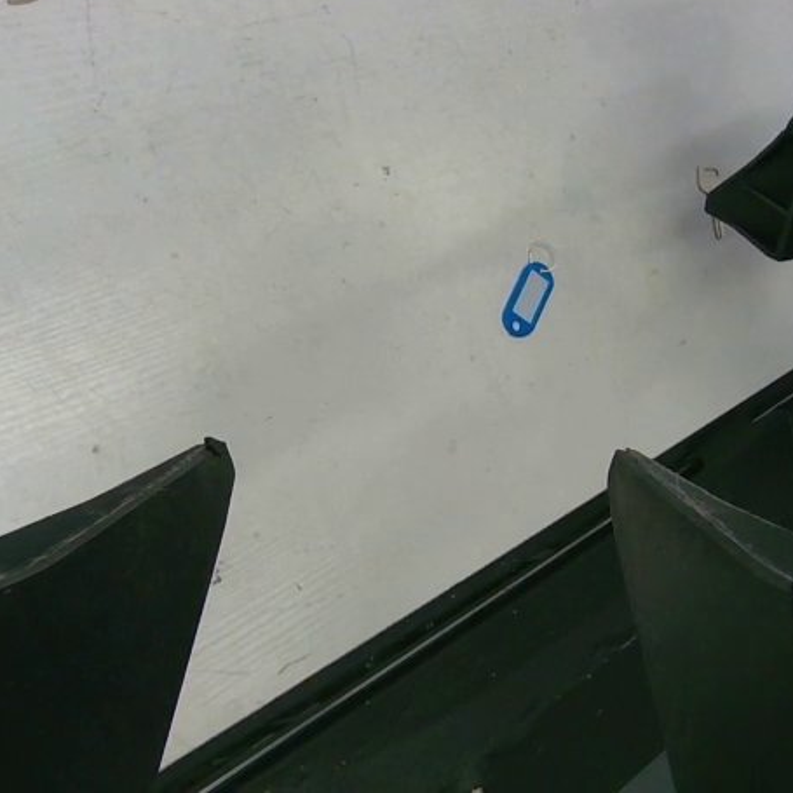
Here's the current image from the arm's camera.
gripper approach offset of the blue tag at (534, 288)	22.2 centimetres
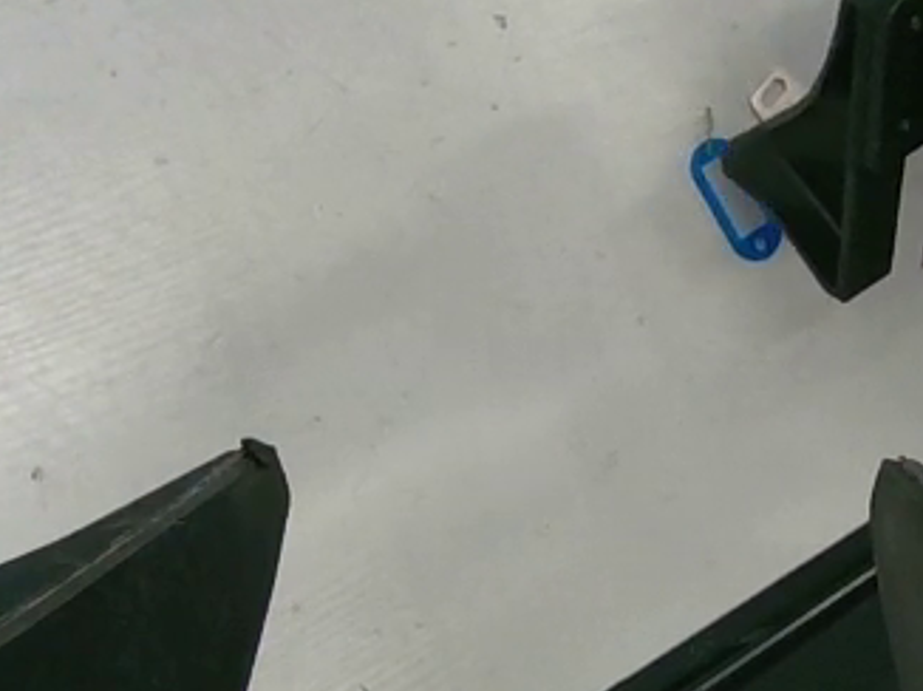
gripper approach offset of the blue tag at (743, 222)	21.5 centimetres
